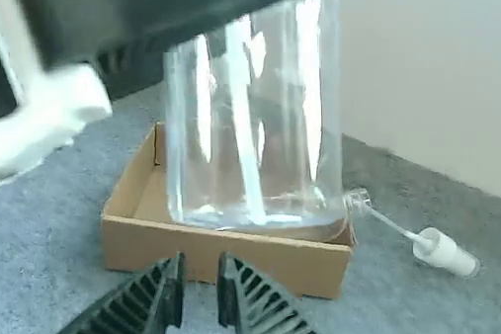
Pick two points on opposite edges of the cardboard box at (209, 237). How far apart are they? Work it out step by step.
Physical size ≈ 15.3 cm
Opposite edges: (116, 186), (320, 297)
Apparent size = √((320 - 116)² + (297 - 186)²) = 232 px
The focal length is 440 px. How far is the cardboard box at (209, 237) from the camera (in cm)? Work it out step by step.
Distance from the camera = focal length × physical size / apparent size = 440 × 15.3 / 232 = 29.0 cm
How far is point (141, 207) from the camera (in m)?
0.347
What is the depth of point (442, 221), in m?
0.370
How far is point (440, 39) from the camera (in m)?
0.408
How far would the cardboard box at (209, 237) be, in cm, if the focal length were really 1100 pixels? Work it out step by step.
Distance from the camera = focal length × physical size / apparent size = 1100 × 15.3 / 232 = 72.5 cm
